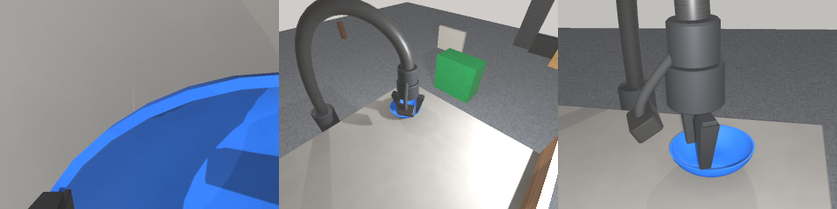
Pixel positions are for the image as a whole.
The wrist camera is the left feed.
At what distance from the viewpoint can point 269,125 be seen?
0.376 ft

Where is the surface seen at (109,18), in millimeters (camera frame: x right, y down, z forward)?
(-10, -27, 103)

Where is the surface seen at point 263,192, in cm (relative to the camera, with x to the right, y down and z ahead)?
(5.0, 3.5, 12.9)

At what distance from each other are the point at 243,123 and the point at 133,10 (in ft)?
0.178

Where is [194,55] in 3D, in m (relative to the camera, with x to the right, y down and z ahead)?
(0.018, -0.016, 0.108)

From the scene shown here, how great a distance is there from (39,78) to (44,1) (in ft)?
0.086

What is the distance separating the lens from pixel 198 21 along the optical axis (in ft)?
0.336

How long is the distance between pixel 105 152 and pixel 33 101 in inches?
1.42

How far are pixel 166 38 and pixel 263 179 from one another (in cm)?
6.8

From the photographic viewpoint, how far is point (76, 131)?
0.405 feet

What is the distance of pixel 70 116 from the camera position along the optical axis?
0.120 meters

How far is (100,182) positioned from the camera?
11.5cm

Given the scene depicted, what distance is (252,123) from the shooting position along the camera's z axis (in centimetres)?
11.4

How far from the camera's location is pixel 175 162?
12.4 cm

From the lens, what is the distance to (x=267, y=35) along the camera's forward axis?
4.09 inches

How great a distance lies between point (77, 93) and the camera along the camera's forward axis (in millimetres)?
116
